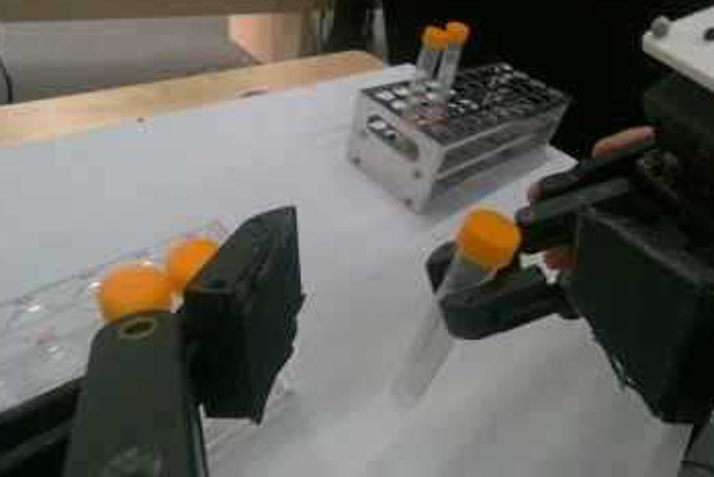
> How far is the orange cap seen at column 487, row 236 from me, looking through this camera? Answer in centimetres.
15.5 centimetres
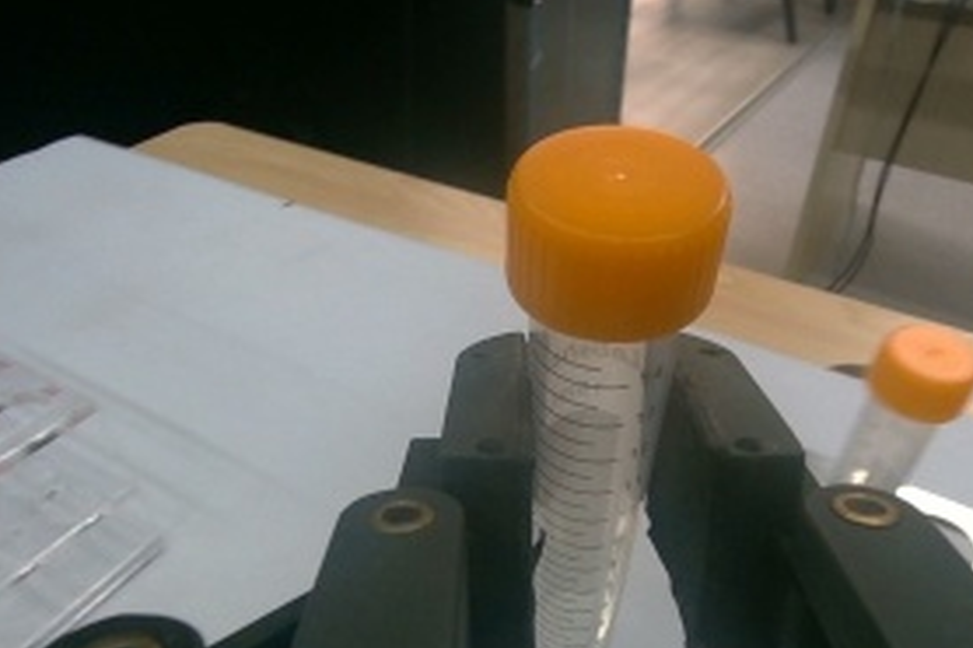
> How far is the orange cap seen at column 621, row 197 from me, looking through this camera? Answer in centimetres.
6.0 centimetres
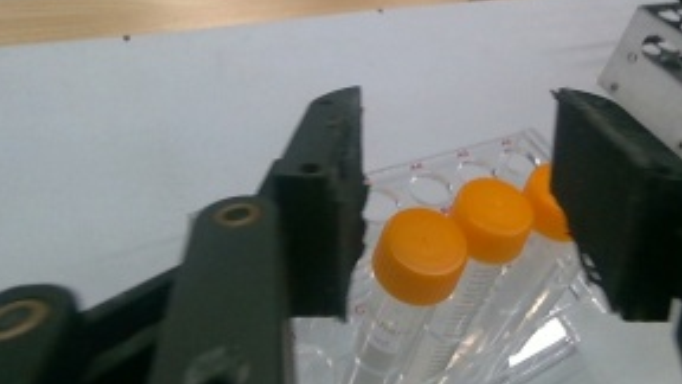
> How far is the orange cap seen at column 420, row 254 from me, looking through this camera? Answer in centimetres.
11.5 centimetres
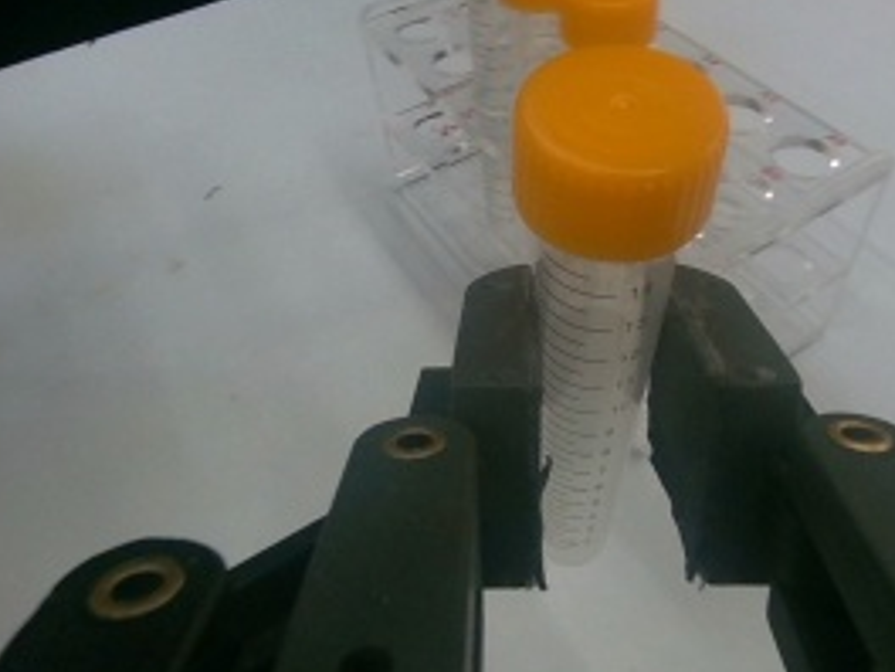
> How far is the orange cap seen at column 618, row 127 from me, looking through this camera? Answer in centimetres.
6.2 centimetres
